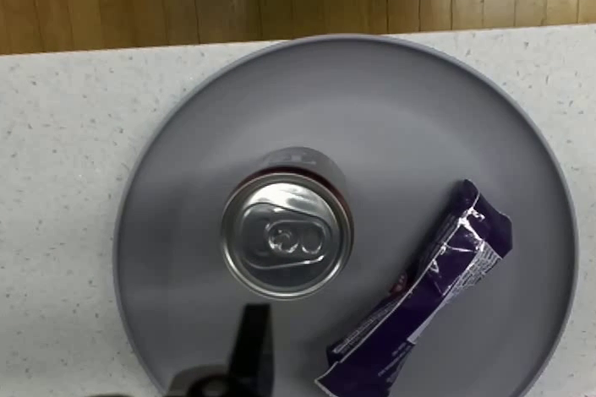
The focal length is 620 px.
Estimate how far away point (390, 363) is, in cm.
34.7
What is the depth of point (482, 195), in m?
0.348
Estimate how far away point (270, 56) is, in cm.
32.2
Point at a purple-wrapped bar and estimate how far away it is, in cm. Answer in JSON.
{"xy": [469, 244], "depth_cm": 34.0}
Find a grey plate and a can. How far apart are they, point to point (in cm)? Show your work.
Grey plate: at (368, 99), depth ≈ 33.8 cm
Can: at (288, 231), depth ≈ 25.2 cm
Gap in the image plane ≈ 8.5 cm
Depth gap = 33.8 - 25.2 = 8.6 cm
Straight-line distance = √(gap in the image plane² + depth gap²) = √(8.5² + 8.6²) = 12.1 cm
